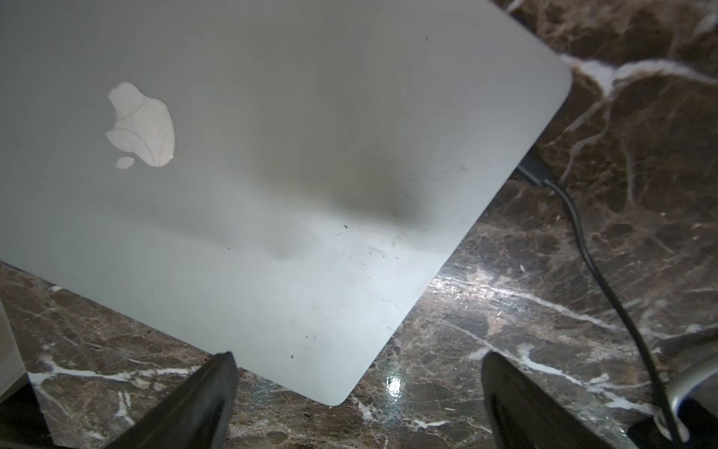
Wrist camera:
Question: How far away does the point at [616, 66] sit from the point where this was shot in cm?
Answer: ~10.8 centimeters

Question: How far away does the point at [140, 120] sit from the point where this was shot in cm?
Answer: ~11.0 centimeters

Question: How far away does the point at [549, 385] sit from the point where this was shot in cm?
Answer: ~17.2 centimeters

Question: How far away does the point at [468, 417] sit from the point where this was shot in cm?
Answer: ~18.6 centimeters

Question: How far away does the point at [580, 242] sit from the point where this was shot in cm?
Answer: ~13.6 centimeters

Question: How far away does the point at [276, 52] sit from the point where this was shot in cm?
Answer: ~10.0 centimeters

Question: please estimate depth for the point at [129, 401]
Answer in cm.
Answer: ~19.6 centimeters

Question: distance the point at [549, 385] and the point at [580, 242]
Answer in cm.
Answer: ~10.2 centimeters

